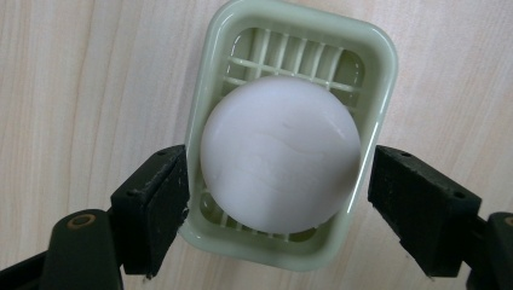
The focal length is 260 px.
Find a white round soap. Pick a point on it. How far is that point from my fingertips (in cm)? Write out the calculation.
Where the fingertips would meet: at (279, 162), depth ≈ 11.4 cm
White round soap: at (278, 152), depth ≈ 10.0 cm
Forward = object depth - fingertip depth = 10.0 - 11.4 = -1.4 cm
Right of the fingertips ≈ -0.1 cm
Down from the fingertips ≈ -0.5 cm
Straight-line distance = √(forward² + right² + down²) = √((-1.4)² + (-0.1)² + (-0.5)²) = 1.5 cm
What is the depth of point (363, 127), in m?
0.120
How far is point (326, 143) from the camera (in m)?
0.099
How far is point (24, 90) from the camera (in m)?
0.148
